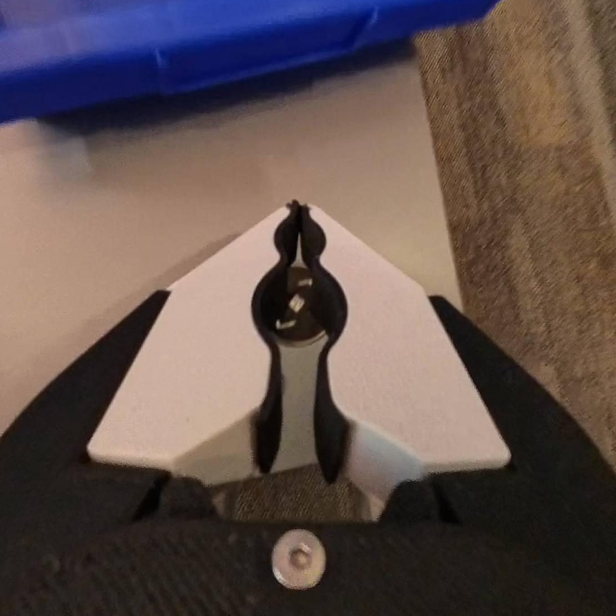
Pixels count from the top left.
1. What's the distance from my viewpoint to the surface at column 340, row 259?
105mm
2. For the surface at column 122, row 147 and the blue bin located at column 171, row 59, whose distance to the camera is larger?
The surface at column 122, row 147
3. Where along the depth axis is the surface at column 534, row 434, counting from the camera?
71mm
